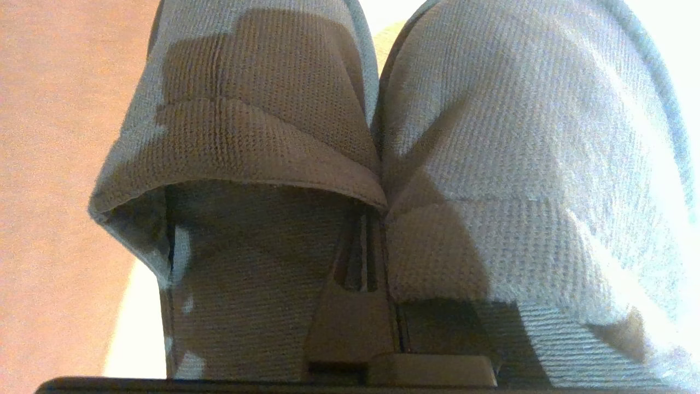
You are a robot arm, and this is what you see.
- viewer distance to pixel column 72, row 266 (mm): 285
- pixel column 100, row 321 camera distance (mm): 298
- farther item, pixel column 24, row 62 vs pixel column 87, row 330: pixel column 87, row 330
- viewer distance to pixel column 141, row 339 (mm): 307
